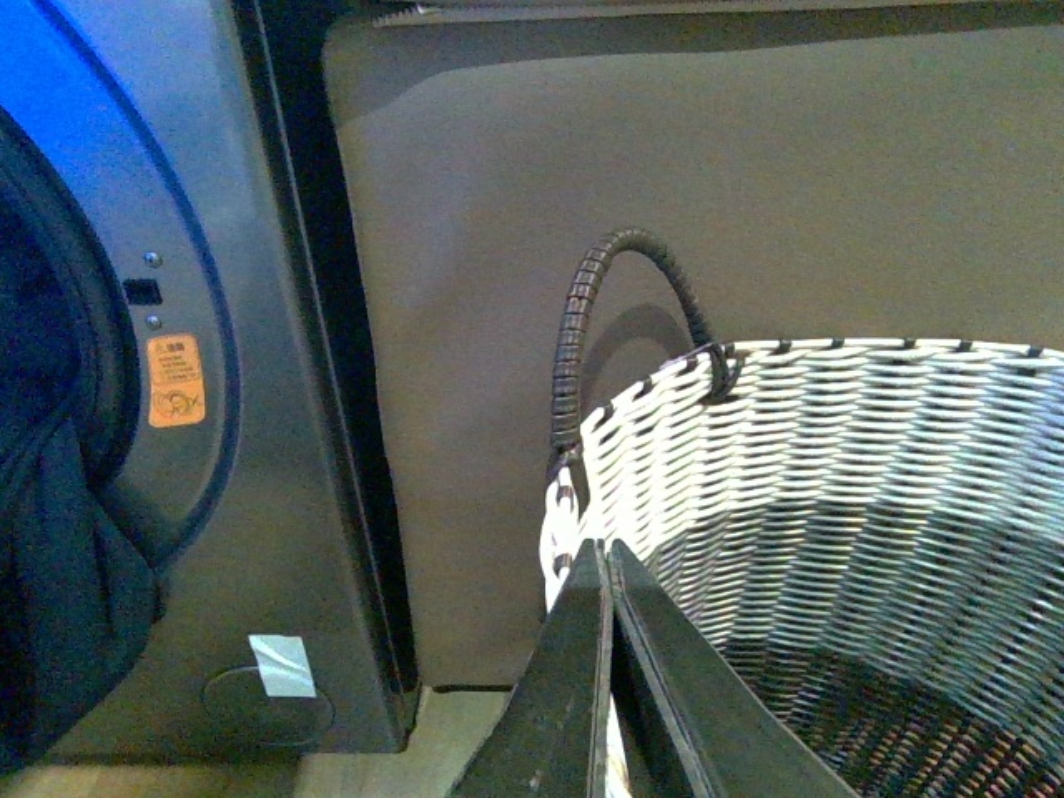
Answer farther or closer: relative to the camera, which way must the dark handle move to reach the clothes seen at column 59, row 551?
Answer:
Farther.
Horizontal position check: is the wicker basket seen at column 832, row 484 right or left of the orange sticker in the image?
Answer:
Right.
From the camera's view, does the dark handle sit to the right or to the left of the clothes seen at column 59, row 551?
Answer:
Right.
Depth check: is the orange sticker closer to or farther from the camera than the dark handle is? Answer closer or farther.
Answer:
Farther.
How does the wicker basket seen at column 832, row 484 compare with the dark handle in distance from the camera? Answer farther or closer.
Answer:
Farther.
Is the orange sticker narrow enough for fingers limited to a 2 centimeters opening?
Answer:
No.
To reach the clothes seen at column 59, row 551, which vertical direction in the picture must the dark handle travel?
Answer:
Down.
